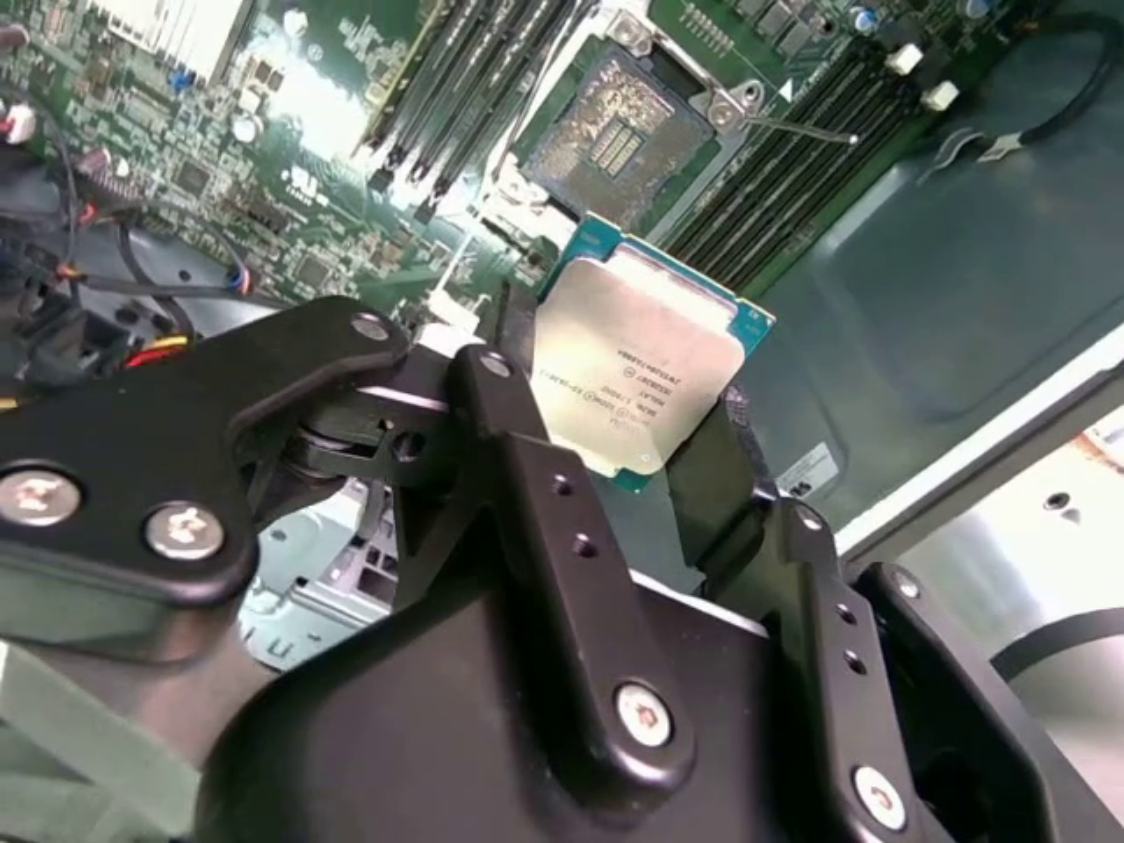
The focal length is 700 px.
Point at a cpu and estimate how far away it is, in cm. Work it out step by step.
Pixel: (641, 373)
Edges: (536, 307), (709, 408)
Size in pixels = √((709 − 536)² + (408 − 307)²) = 200 px
Real size ≈ 4.3 cm
Distance from the camera = focal length × real size / size in pixels = 700 × 4.3 / 200 = 15.1 cm
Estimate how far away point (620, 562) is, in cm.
7.9
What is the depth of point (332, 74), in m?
0.260
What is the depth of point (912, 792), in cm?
7.0
